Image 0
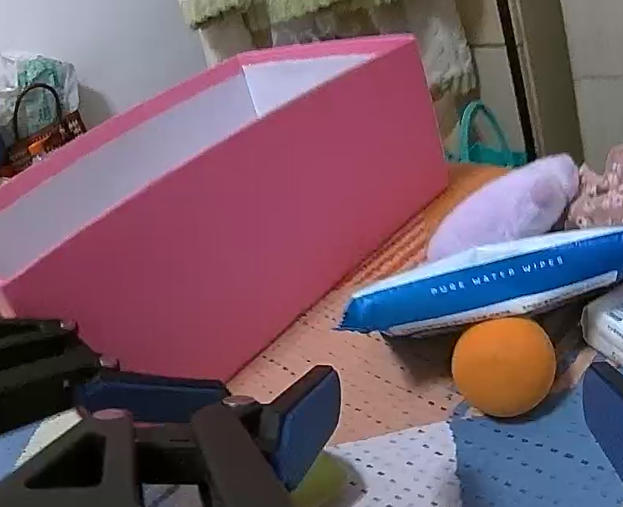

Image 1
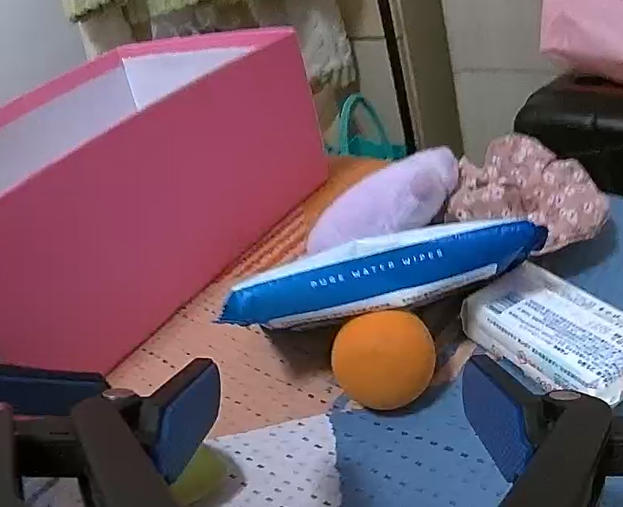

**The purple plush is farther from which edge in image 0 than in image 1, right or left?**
left

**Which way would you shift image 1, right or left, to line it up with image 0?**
right

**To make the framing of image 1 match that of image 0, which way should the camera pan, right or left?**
left

